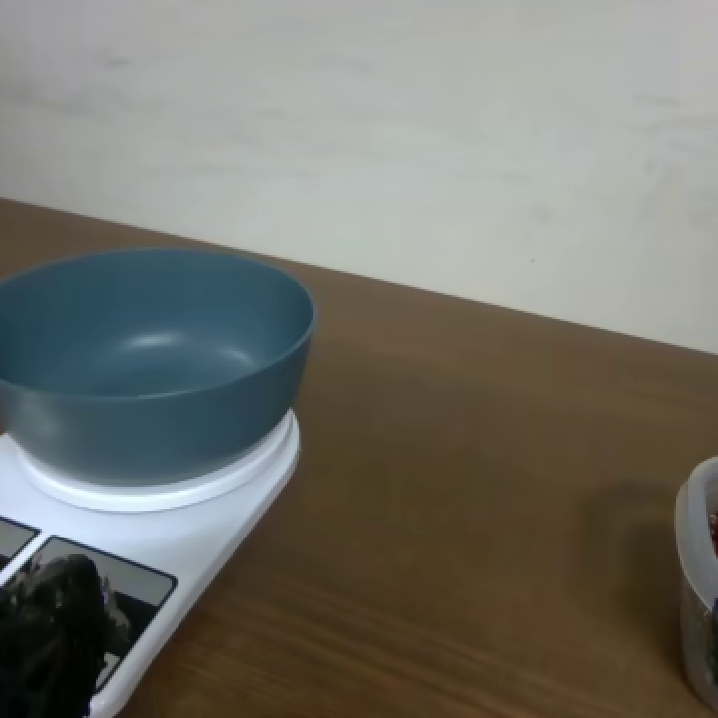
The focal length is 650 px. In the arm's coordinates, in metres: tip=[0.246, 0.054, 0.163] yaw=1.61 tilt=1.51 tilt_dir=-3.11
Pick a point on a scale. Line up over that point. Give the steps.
Scale: pixel (0, 515)
Where the gripper would land: below the picture
Offset right in the picture ≈ -0.185 m
Offset up in the picture ≈ 0.164 m
Picture right, in the arm's axes = (cos(yaw), sin(yaw)) = (cos(1.61), sin(1.61)) = (-0.039, 0.999)
Picture up, in the arm's axes = (-sin(yaw), cos(yaw)) = (-0.999, -0.039)
Move = offset right × picture right + offset up × picture up = -0.185 × (-0.039, 0.999) + 0.164 × (-0.999, -0.039) = (-0.157, -0.191) m
New position = tip + move = (0.246, 0.054) + (-0.157, -0.191) = (0.089, -0.137) m
Length of the move = √((-0.157)² + (-0.191)²) = 0.247 m
Lined up before moving (within 0.02 m)? 0.247 ≥ 0.02, so no
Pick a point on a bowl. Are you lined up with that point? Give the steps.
Bowl: pixel (134, 348)
Where the gripper would land: below the picture
Offset right in the picture ≈ -0.164 m
Offset up in the picture ≈ 0.283 m
Picture right, in the arm's axes = (cos(yaw), sin(yaw)) = (cos(1.61), sin(1.61)) = (-0.039, 0.999)
Picture up, in the arm's axes = (-sin(yaw), cos(yaw)) = (-0.999, -0.039)
Move = offset right × picture right + offset up × picture up = -0.164 × (-0.039, 0.999) + 0.283 × (-0.999, -0.039) = (-0.276, -0.175) m
New position = tip + move = (0.246, 0.054) + (-0.276, -0.175) = (-0.030, -0.121) m
Length of the move = √((-0.276)² + (-0.175)²) = 0.327 m
Lined up (within 0.02 m)? 0.327 ≥ 0.02, so no
